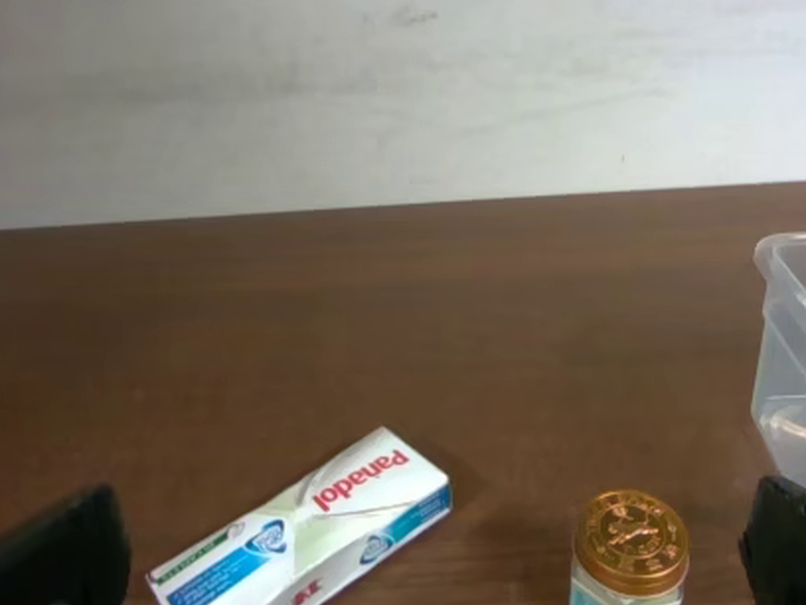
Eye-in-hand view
From the wrist camera, does the small jar show up left or right of the gripper?
(A) right (B) left
Answer:
A
Gripper vs the small jar in the camera picture: move up or move down to point straight at it?
(A) down (B) up
Answer:
A
Is the white Panadol box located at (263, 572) to your left, gripper-wise?
(A) Yes (B) No
Answer:
A
Advance the TCP 200 mm along its approach direction: would it remain short of the white Panadol box?
(A) Yes (B) No
Answer:
B
